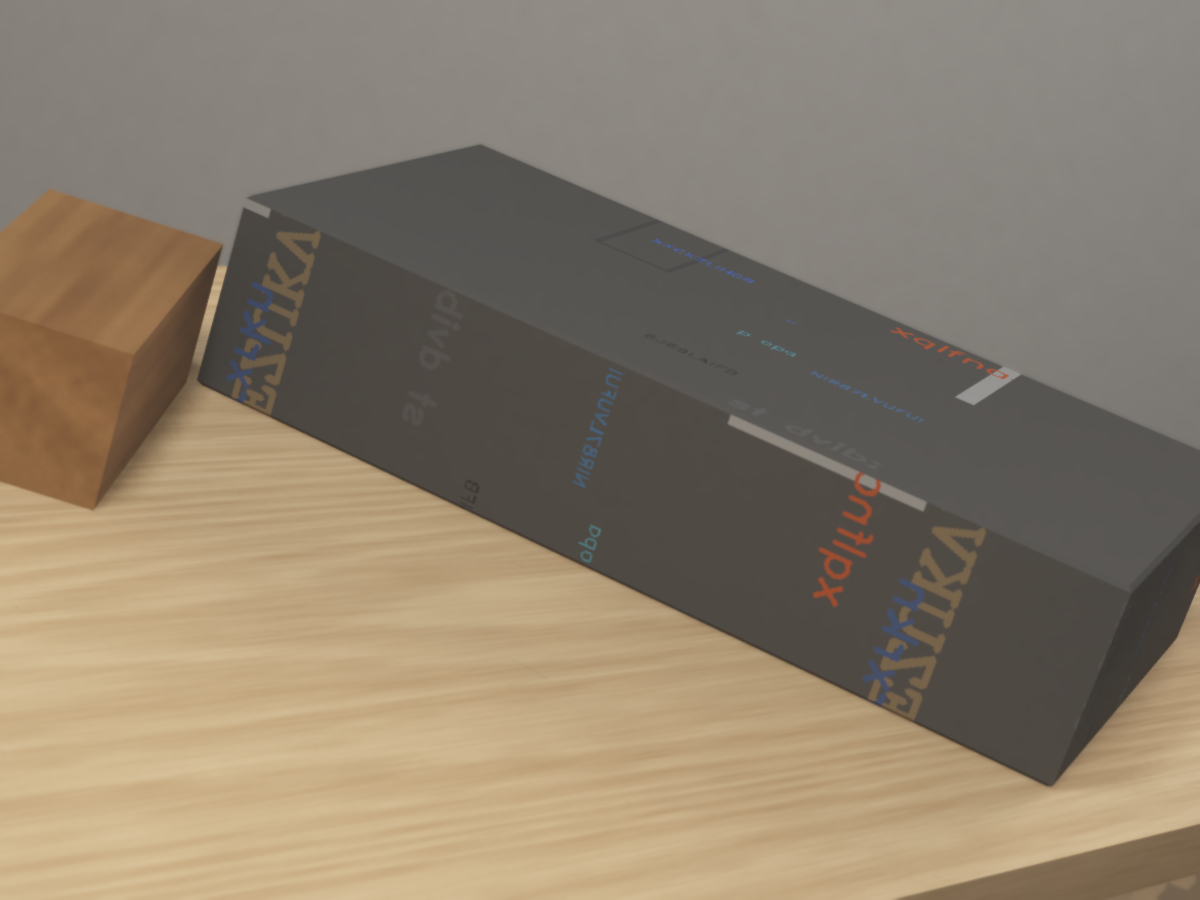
Q: What's the z-distance of the point at (951, 623) from the camera?
A: 42.7 cm
Q: Relative to the camera, is the box at pixel (723, 442) nearer than the point at (375, 153)? (Y/N)
A: Y
Q: need distance the box at pixel (723, 442) to the block at pixel (92, 340)
A: 10.1 cm
Q: Say the depth of the point at (123, 345).
A: 40.8 cm
Q: What is the true 3D distance from the point at (375, 153) to the point at (123, 345)?
A: 358.4 cm
